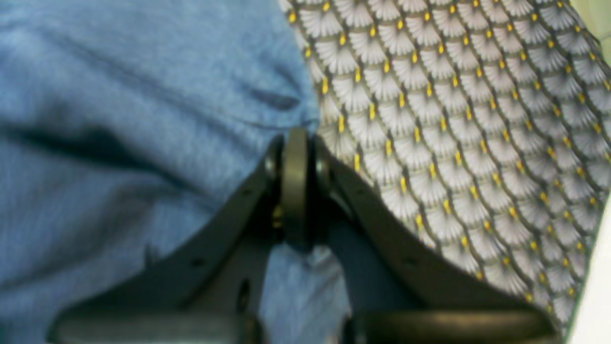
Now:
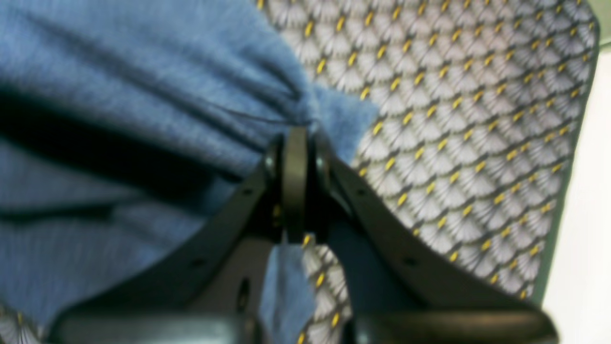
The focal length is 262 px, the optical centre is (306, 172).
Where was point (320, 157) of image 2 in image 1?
on the gripper
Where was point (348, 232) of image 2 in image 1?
on the gripper
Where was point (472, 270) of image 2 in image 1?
out of view
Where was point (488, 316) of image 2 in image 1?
on the gripper
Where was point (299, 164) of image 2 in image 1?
moved
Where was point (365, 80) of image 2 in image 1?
hidden
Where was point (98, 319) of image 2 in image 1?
on the gripper
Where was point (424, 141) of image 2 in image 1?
hidden
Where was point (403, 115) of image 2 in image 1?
hidden
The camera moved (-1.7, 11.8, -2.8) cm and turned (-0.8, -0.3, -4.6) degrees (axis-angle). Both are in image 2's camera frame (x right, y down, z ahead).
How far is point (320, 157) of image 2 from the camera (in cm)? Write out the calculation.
Match in image 1: it moves with the camera, so can't triangulate
Depth ≈ 9.6 cm
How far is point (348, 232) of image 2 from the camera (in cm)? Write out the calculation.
Match in image 1: it moves with the camera, so can't triangulate
Depth ≈ 7.9 cm
